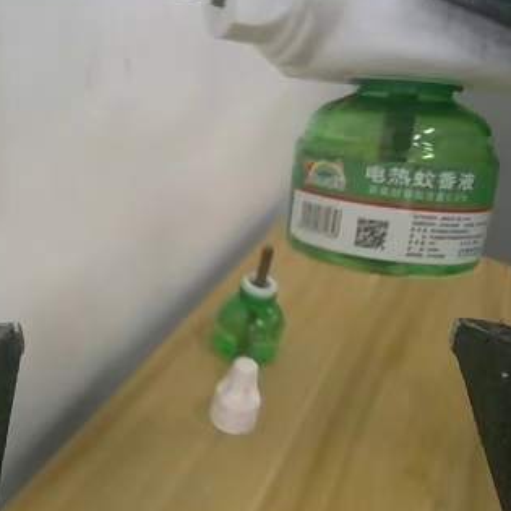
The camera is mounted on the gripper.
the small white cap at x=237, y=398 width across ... 2.4cm
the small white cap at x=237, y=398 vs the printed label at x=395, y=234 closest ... the printed label
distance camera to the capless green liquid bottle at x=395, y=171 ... 13.0cm
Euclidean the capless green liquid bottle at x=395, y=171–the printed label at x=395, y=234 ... 1.4cm
